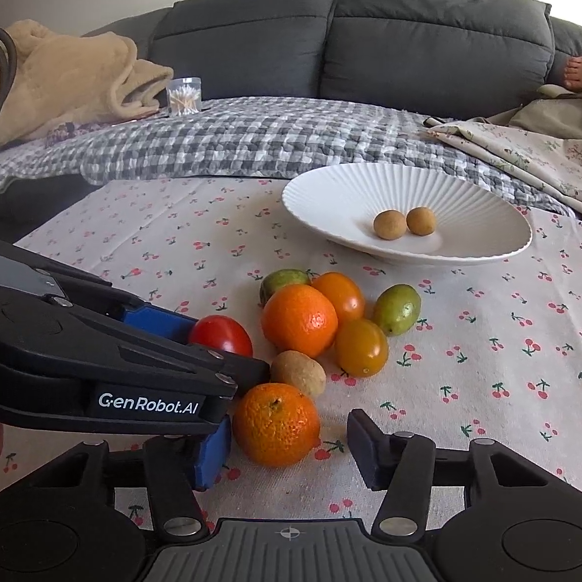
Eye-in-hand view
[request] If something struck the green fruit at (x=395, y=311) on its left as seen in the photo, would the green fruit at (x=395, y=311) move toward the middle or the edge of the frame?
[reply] The edge
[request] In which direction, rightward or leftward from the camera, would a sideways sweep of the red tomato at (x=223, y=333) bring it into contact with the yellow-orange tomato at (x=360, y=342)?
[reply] Rightward
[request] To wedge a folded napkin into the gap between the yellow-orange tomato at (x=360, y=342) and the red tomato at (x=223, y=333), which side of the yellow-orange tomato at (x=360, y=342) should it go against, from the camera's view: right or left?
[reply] Left
